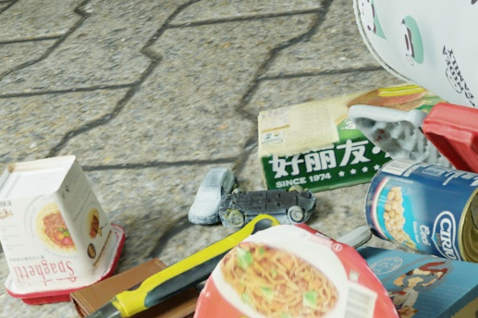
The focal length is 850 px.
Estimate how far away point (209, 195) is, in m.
0.943
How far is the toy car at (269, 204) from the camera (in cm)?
91.3
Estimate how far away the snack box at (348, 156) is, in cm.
97.4
